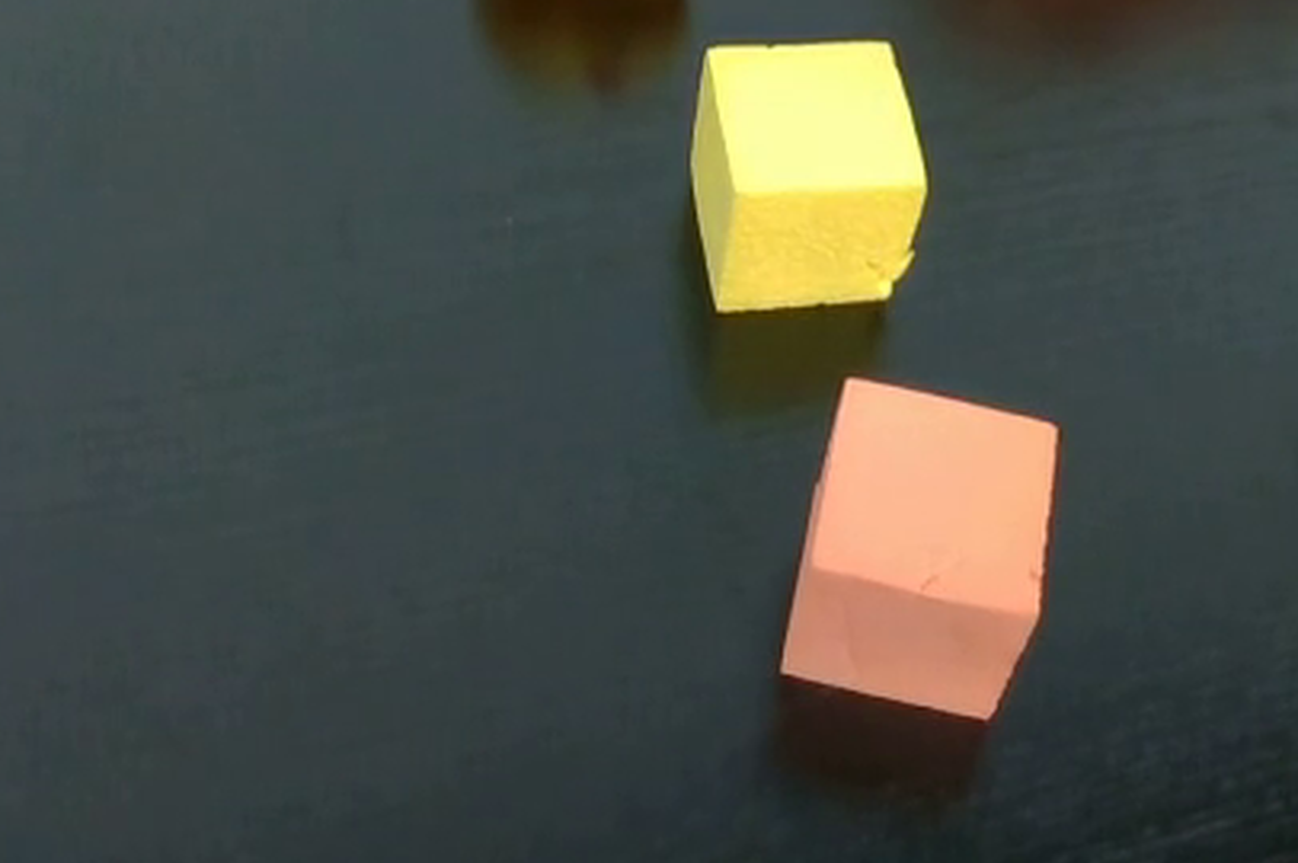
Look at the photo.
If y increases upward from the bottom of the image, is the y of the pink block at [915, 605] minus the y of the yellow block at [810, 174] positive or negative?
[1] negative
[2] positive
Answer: 1
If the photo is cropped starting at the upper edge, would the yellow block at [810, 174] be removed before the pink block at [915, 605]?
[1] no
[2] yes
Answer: 2
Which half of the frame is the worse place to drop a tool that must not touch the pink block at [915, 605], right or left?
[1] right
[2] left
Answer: 1
